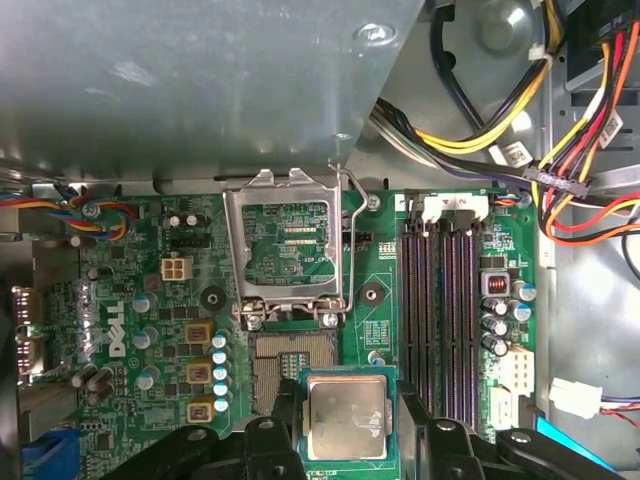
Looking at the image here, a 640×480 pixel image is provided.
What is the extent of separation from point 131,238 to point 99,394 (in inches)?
2.82

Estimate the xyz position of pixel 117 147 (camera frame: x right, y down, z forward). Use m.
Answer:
(-0.065, -0.031, 0.125)

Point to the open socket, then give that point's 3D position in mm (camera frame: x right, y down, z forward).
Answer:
(293,358), at (-13, 53, 185)

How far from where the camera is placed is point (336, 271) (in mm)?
177

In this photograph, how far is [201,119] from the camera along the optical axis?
98mm

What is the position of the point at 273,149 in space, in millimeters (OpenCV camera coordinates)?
(-16, -32, 132)

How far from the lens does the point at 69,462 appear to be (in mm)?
179

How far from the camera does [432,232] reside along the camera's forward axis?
182 millimetres

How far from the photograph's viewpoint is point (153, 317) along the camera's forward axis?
186 millimetres

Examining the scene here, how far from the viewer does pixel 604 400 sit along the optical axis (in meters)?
0.187

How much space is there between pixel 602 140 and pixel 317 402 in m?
0.157

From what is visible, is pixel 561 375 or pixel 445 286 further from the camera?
pixel 561 375

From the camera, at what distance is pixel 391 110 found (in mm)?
167

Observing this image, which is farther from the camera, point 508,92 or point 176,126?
point 508,92

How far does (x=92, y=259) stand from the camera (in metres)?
0.184

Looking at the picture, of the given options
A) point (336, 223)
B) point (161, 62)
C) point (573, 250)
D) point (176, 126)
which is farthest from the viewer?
point (573, 250)

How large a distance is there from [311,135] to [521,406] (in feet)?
0.514

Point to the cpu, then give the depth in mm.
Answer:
[344, 415], 151 mm

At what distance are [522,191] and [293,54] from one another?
0.156m
